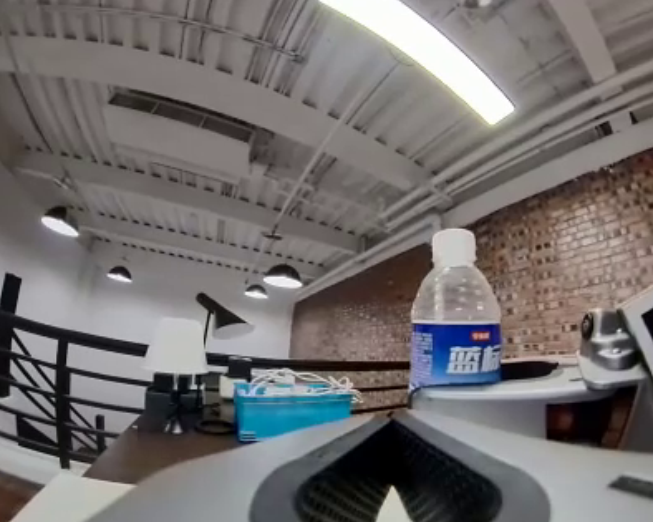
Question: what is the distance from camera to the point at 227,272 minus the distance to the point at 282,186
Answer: 2.42 m.

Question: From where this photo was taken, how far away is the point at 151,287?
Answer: About 4.71 m.

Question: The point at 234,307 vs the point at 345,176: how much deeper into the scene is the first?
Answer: By about 2.37 m.

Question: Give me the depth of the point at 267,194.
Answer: Its depth is about 3.30 m.

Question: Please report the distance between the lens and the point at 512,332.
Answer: Maybe 1.57 m.

